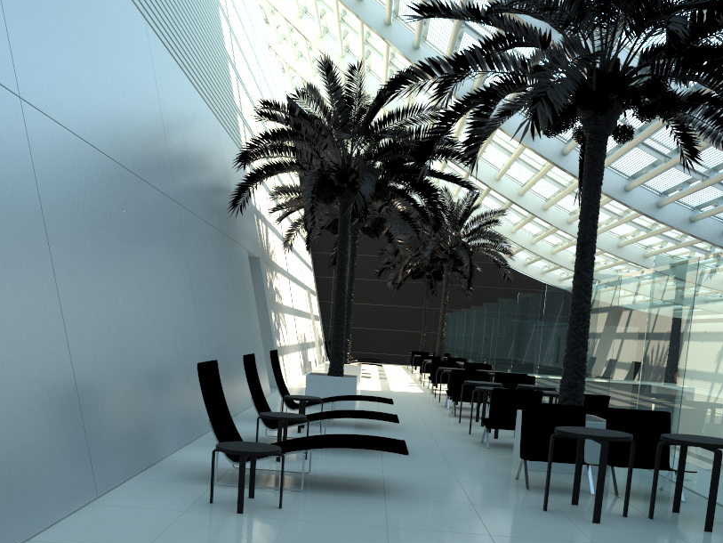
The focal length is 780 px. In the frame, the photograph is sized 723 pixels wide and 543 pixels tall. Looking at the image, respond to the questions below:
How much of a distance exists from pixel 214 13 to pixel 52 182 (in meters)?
13.5

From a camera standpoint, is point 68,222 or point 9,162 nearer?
point 9,162

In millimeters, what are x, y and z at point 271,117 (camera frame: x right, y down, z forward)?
(-1619, -2684, 14653)

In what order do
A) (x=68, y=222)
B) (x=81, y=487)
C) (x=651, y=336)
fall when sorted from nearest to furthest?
(x=81, y=487) → (x=68, y=222) → (x=651, y=336)

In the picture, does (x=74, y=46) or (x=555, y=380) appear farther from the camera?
(x=555, y=380)

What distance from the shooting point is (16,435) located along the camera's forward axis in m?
5.07

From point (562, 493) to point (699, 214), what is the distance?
49.5 feet

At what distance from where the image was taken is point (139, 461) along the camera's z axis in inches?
294

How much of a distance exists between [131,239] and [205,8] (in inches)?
414

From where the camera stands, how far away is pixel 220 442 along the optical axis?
649 cm

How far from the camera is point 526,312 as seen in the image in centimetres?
1788

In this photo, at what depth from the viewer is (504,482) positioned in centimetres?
830

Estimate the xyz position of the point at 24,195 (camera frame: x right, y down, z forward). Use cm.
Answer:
(-260, -58, 613)

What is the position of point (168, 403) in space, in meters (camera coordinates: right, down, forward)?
(-2.27, 1.53, 8.93)

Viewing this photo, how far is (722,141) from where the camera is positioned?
11.5m

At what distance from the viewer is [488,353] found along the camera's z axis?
77.0 feet

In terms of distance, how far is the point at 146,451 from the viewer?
7748mm

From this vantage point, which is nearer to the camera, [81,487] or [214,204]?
[81,487]

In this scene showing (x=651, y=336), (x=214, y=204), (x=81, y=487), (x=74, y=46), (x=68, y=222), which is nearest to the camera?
(x=81, y=487)

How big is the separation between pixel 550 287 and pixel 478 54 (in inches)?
240

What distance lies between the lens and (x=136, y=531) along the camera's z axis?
5.28 m

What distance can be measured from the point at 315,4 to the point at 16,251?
843 inches

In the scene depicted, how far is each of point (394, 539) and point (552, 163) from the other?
58.0 ft
